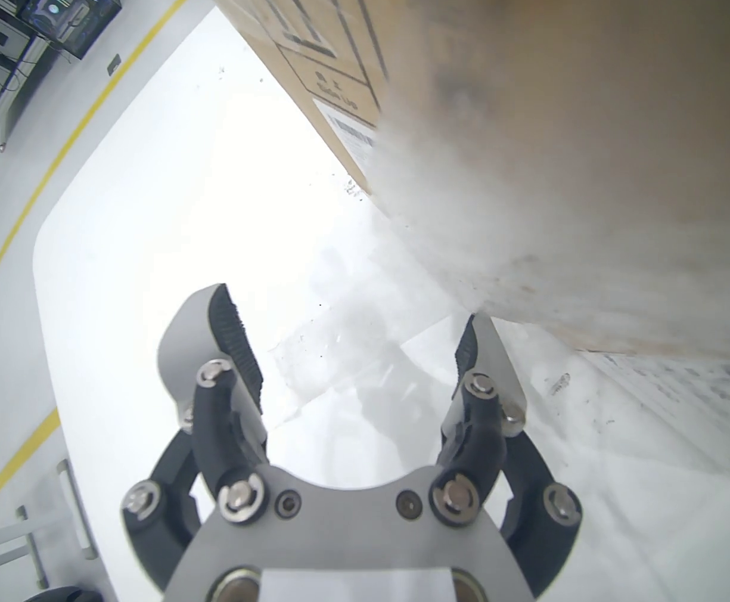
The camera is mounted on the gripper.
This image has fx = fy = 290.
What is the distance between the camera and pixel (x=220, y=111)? About 9.5 inches
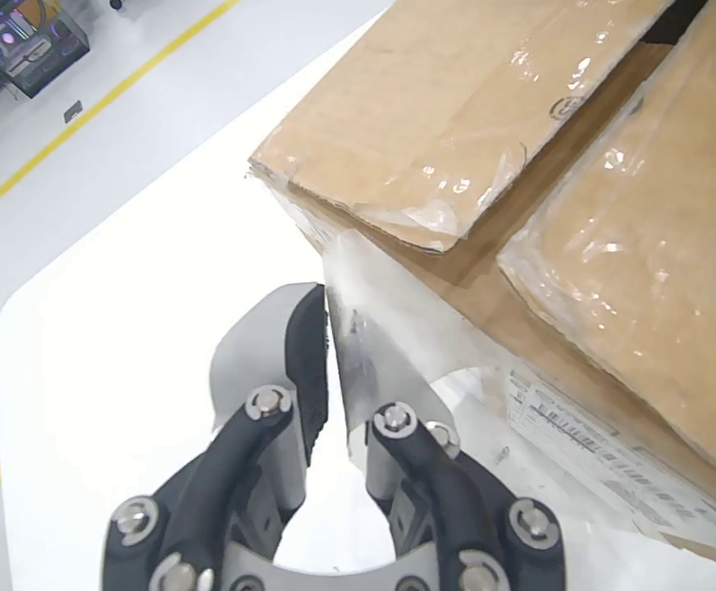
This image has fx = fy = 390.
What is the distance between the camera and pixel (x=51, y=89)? About 80.2 inches
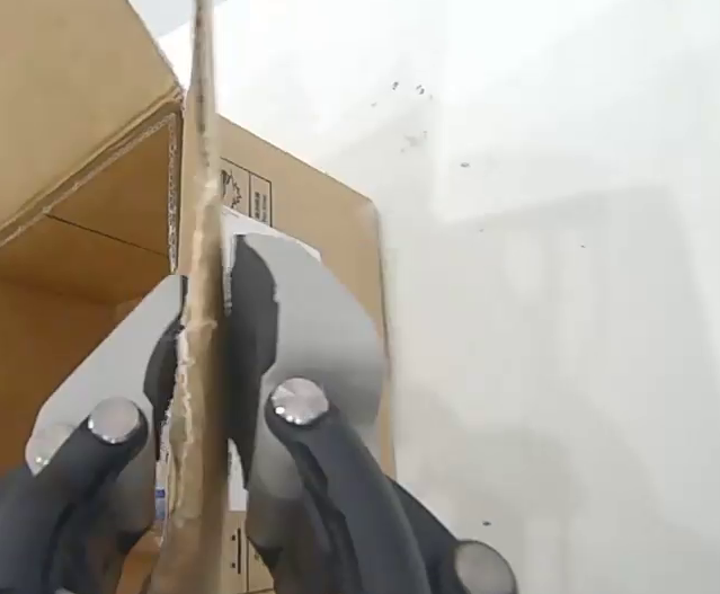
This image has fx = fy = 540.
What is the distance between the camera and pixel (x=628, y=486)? About 10.2 inches
